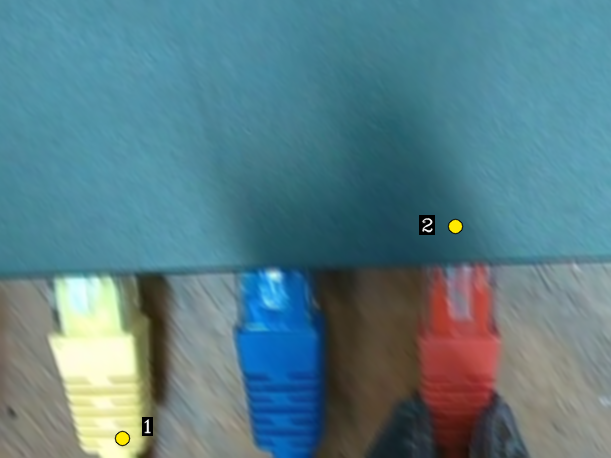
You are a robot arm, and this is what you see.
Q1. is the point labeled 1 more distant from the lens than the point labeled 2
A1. yes

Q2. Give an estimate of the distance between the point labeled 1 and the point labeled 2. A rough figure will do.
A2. 7 centimetres

